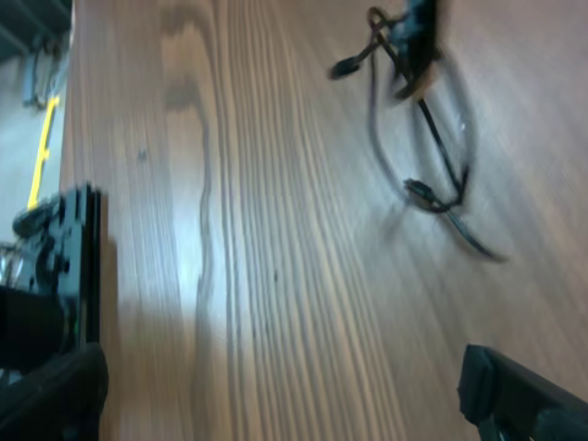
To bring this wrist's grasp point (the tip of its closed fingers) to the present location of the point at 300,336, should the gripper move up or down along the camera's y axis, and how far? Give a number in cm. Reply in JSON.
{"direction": "down", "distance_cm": 4.8}

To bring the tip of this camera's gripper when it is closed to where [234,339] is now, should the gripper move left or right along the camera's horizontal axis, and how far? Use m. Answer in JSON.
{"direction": "left", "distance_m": 0.044}

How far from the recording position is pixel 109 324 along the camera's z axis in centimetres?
34.4

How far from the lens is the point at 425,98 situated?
0.328 meters

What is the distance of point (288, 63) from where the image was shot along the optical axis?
39.4 centimetres

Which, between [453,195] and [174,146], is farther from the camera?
[174,146]

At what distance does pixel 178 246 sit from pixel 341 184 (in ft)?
0.502

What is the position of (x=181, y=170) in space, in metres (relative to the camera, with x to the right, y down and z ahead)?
(-0.109, -0.048, 0.385)

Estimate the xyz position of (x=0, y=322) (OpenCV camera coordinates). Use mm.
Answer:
(-204, 71, 272)

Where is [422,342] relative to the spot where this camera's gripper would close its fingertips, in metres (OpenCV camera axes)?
(0.084, 0.044, 0.163)

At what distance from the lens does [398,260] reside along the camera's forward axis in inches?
11.17

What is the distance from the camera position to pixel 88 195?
391mm

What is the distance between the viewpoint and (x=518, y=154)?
285 mm

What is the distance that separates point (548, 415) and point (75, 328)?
0.339 meters

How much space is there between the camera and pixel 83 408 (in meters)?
0.083

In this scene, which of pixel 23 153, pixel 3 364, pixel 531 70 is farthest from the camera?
pixel 23 153

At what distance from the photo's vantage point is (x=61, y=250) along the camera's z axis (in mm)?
358

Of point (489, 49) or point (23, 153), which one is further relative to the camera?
point (23, 153)

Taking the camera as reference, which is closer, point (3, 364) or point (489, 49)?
point (3, 364)

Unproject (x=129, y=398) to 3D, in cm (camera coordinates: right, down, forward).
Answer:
(-13.0, 14.1, 31.1)

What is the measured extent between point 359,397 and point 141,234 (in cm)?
24.0

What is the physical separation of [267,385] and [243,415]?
0.088 feet

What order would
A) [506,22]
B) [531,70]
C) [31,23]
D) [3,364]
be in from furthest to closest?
[31,23] > [506,22] > [531,70] > [3,364]

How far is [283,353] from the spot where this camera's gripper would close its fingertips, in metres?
0.199

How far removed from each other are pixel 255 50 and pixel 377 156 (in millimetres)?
193

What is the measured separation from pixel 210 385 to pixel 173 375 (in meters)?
0.034

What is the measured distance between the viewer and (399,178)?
1.010ft
